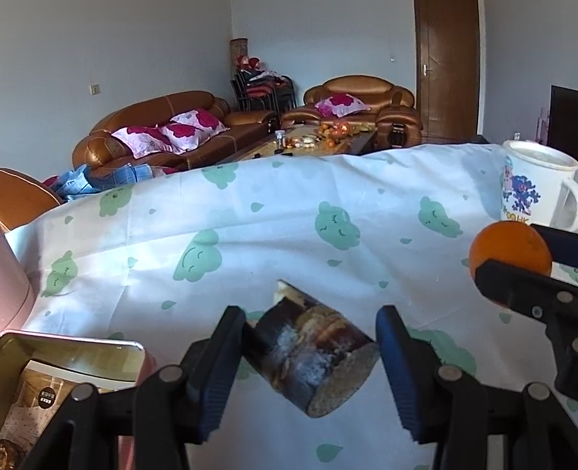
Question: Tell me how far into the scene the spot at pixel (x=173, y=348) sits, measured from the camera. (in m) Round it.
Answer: About 0.21 meters

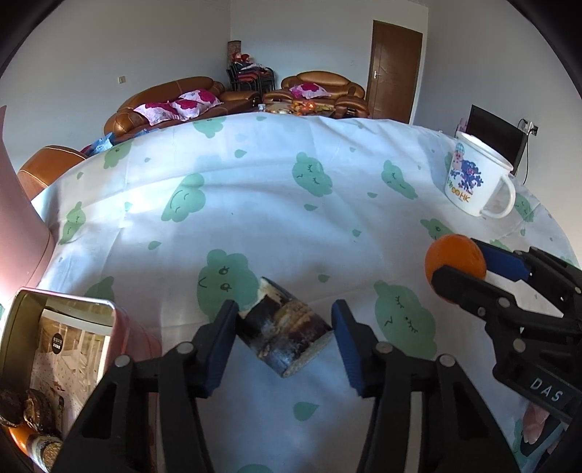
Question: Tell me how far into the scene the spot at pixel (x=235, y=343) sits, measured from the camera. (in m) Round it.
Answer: About 0.12 meters

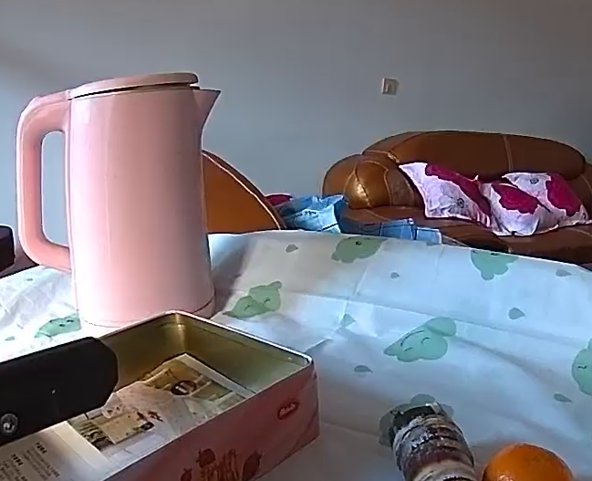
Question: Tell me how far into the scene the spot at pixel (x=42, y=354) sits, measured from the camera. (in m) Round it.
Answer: About 0.13 meters

